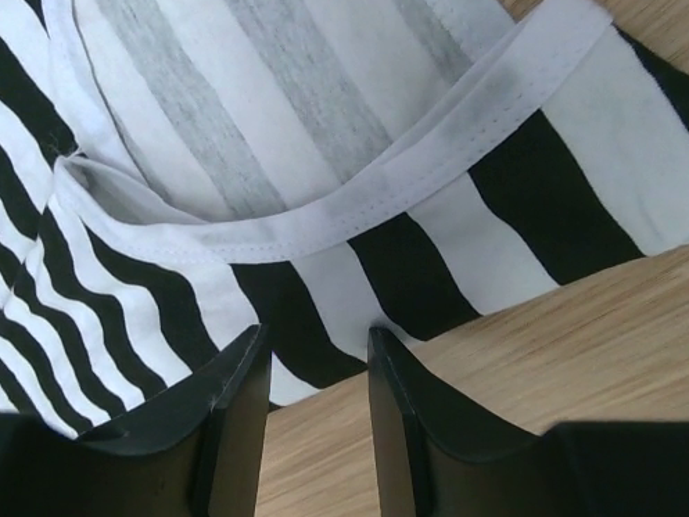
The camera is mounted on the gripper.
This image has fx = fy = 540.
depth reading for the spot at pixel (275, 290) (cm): 16
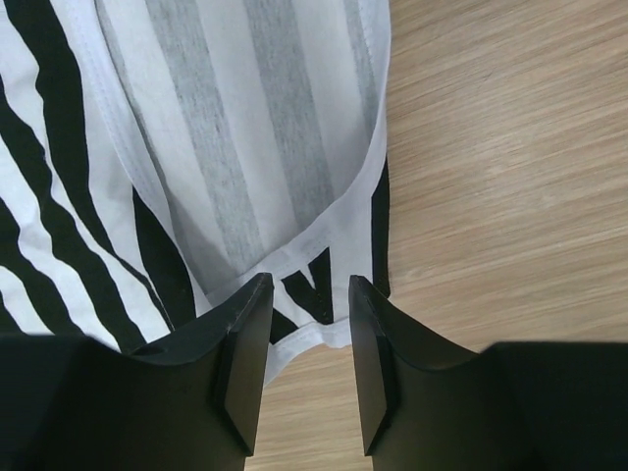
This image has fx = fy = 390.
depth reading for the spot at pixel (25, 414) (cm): 3
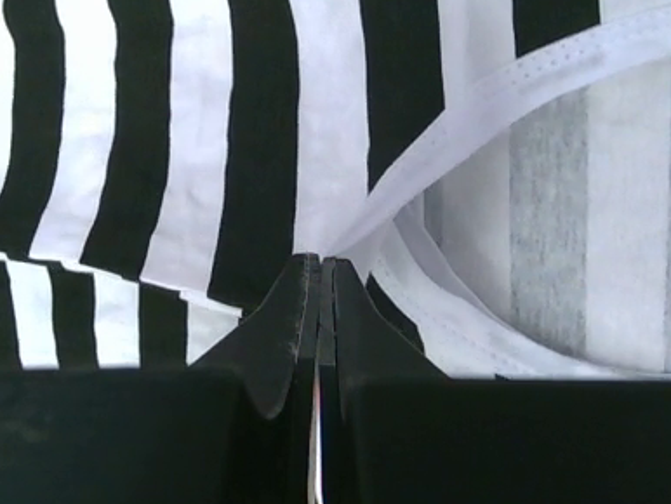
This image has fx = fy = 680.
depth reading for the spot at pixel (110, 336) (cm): 24
